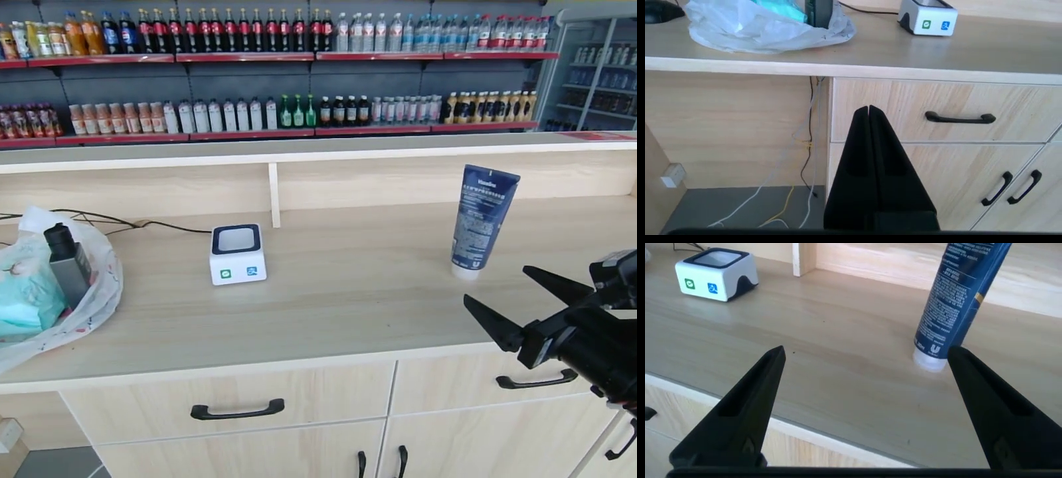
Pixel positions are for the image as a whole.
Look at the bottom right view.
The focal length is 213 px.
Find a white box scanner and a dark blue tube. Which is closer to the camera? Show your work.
White box scanner: at (714, 272), depth ≈ 35.8 cm
Dark blue tube: at (958, 296), depth ≈ 21.2 cm
Comparison: 21.2 < 35.8
Answer: dark blue tube
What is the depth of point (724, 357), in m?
0.26
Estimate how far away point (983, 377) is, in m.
0.09
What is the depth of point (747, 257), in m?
0.41
